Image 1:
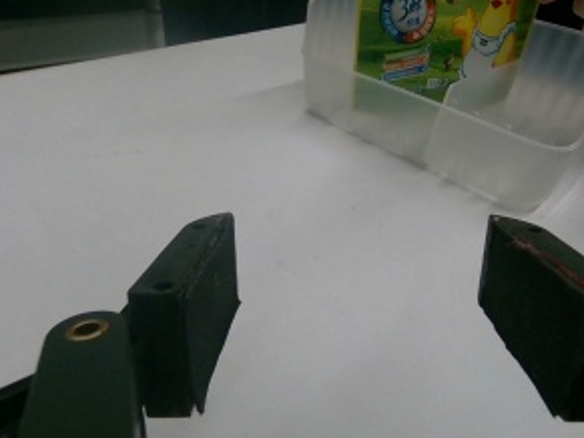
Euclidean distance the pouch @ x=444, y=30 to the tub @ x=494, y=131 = 10.1 cm
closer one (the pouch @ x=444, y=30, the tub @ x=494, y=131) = The tub
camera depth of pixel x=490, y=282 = 9.7 cm
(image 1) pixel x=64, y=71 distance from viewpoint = 41.9 cm
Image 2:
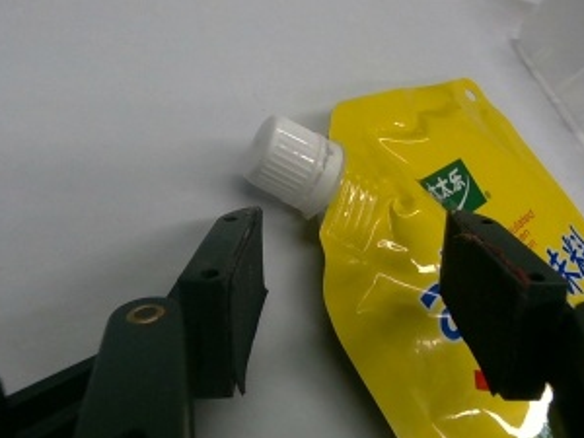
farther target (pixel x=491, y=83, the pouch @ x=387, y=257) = Pixel x=491, y=83
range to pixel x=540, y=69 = 26.1 cm
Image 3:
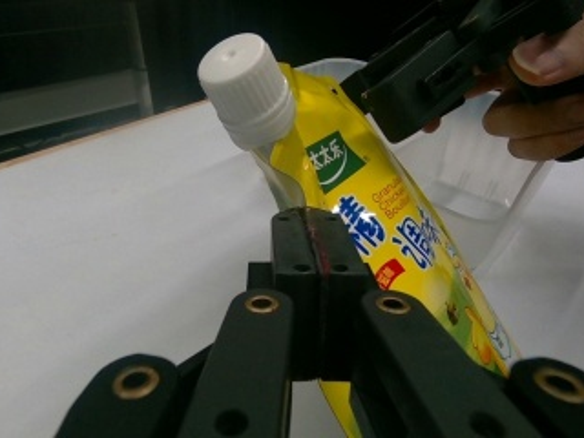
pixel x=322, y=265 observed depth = 8.5 cm
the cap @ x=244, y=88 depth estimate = 11.9 cm
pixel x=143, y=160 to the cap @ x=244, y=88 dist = 33.2 cm
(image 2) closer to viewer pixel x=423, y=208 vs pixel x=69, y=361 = Pixel x=69, y=361
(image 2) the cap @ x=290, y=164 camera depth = 11.6 cm
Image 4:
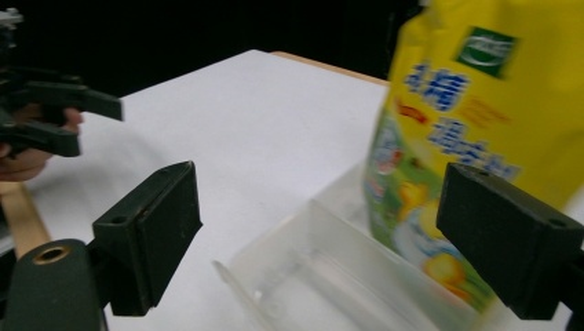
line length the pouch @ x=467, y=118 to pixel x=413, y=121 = 3.5 cm
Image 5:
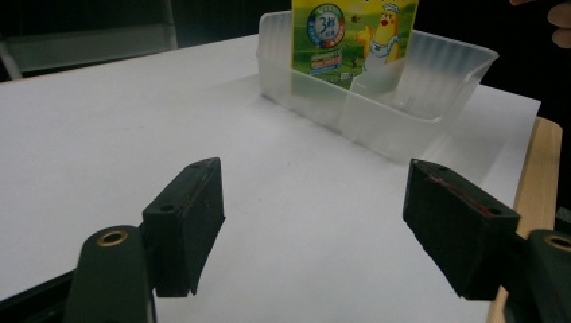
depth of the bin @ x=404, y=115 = 25.5 cm
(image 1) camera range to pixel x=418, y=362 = 18.8 cm
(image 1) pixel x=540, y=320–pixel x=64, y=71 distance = 45.5 cm
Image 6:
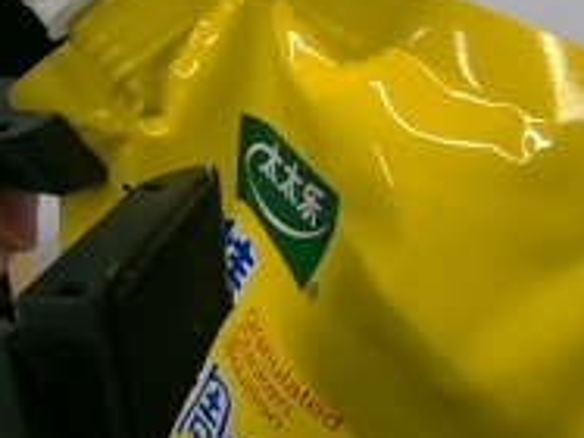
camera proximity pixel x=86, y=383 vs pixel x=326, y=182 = Pixel x=86, y=383
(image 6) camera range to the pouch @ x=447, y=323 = 10.0 cm
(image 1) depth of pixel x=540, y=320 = 7.8 cm
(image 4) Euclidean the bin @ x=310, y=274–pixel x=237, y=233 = 8.3 cm
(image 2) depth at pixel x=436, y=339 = 9.5 cm
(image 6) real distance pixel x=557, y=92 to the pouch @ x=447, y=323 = 3.7 cm
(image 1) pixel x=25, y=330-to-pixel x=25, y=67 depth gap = 137.2 cm
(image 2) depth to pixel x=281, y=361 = 10.8 cm
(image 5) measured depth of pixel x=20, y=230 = 18.9 cm
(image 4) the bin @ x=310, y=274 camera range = 25.1 cm
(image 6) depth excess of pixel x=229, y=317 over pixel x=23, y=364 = 5.9 cm
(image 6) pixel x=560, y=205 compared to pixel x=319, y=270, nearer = Pixel x=560, y=205
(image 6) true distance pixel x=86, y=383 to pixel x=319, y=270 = 5.1 cm
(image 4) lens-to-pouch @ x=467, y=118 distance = 16.2 cm
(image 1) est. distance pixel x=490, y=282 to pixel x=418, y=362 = 10.3 cm
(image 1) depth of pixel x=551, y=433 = 16.5 cm
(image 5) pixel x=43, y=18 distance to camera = 135.4 cm
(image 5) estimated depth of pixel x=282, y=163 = 27.0 cm
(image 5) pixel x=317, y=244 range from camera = 20.2 cm
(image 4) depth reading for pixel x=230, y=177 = 35.7 cm
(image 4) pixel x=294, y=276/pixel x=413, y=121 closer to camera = Pixel x=413, y=121
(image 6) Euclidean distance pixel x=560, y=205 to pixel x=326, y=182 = 3.9 cm
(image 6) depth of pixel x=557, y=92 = 8.9 cm
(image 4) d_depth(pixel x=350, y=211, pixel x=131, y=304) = 22.8 cm
